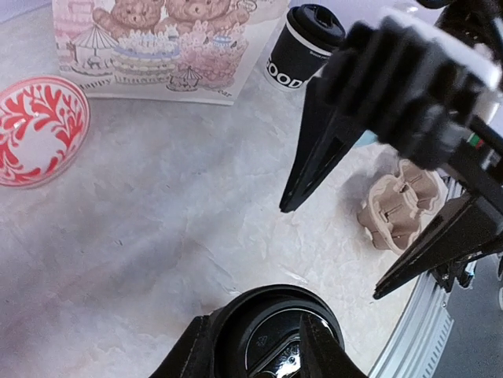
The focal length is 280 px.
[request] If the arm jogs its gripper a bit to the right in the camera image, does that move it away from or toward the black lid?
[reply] toward
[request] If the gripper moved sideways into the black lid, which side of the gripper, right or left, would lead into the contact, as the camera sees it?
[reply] right
